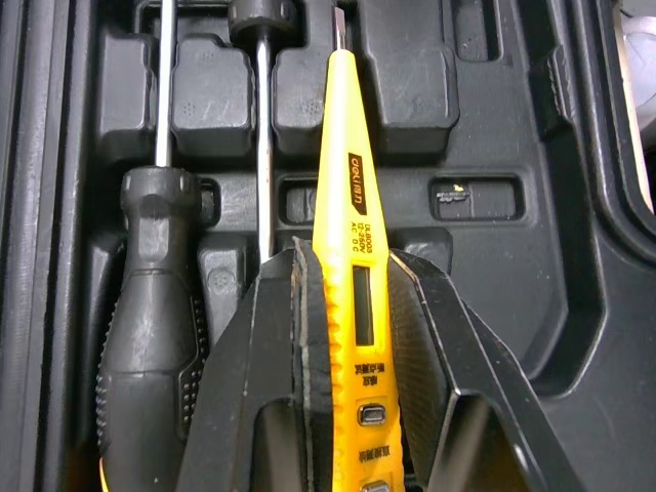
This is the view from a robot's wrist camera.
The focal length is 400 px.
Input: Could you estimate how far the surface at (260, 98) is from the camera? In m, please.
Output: 0.108m.
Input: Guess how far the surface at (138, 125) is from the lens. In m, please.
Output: 0.103m.
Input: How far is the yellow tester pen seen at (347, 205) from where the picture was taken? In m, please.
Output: 0.093m.
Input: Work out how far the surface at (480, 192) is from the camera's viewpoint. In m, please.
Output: 0.119m.
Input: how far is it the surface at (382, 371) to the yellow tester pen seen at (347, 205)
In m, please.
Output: 0.038m.
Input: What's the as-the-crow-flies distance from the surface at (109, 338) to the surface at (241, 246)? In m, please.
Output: 0.037m.
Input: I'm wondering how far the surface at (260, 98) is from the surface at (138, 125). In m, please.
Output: 0.032m.
